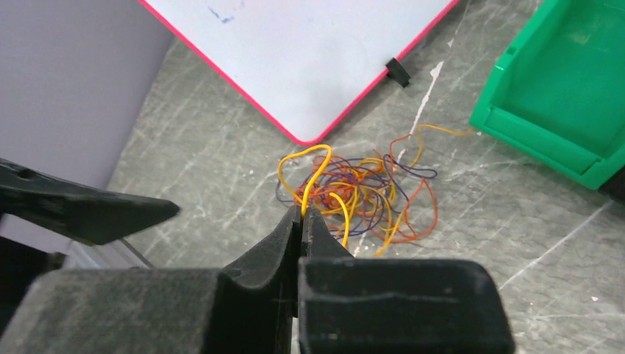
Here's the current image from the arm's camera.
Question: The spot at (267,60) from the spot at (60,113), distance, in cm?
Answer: 40.3 cm.

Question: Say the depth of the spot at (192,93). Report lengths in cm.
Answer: 55.7 cm.

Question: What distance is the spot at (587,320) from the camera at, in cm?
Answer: 27.5 cm.

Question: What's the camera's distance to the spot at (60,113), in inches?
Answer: 20.8 in.

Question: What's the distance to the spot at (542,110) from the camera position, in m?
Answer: 0.320 m.

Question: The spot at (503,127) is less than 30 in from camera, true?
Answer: Yes.

